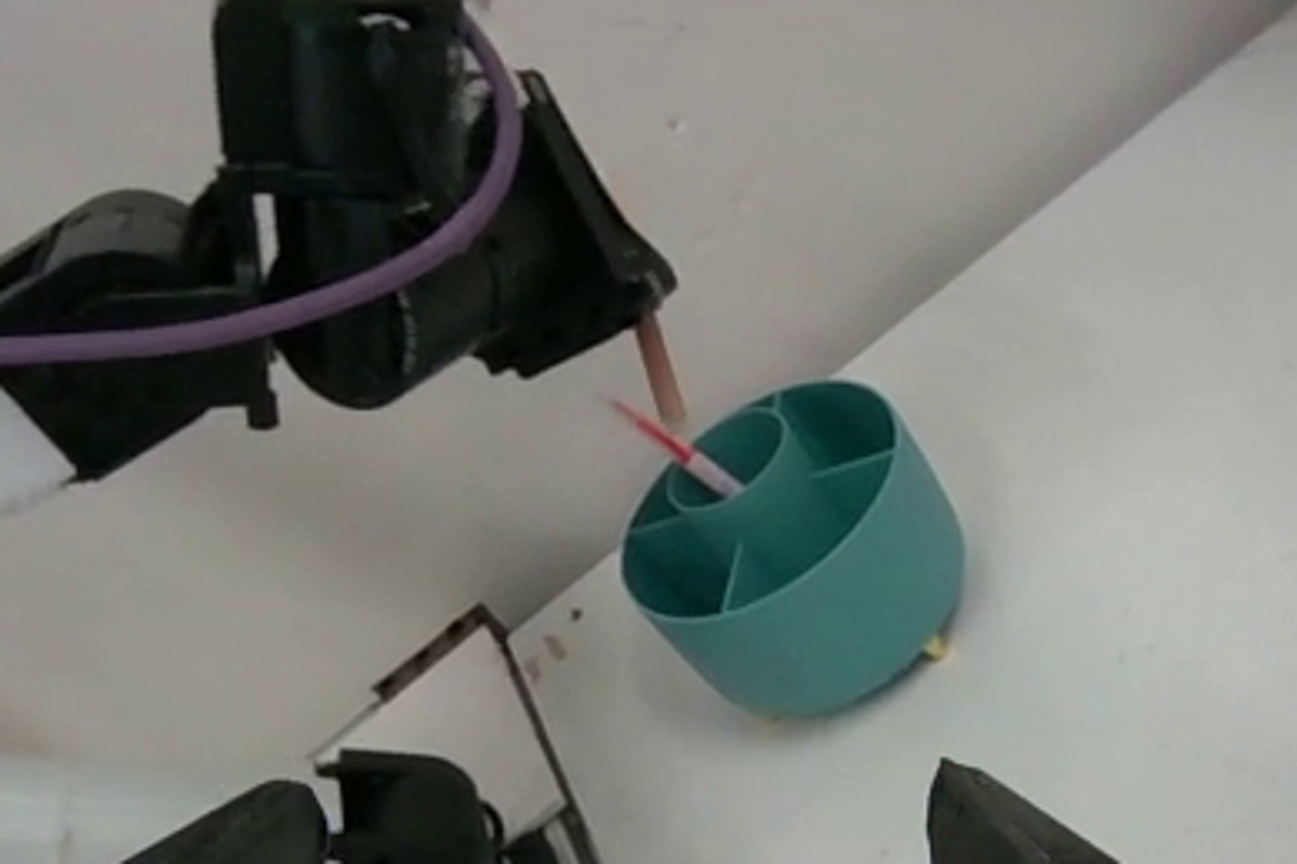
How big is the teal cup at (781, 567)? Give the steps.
True size ≈ 13.5 cm
Endpoints: (670, 642), (928, 470)
Size in the image = sqrt((928 - 670)^2 + (642 - 470)^2) = 310 px
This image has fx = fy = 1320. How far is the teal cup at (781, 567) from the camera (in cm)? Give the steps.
Depth = focal length * true size / size in the image = 1320 * 13.5 / 310 = 57.5 cm
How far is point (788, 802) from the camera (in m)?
0.605
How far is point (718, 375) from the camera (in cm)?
83.0
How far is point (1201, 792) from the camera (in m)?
0.488
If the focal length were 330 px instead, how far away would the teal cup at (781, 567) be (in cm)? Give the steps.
Depth = focal length * true size / size in the image = 330 * 13.5 / 310 = 14.4 cm
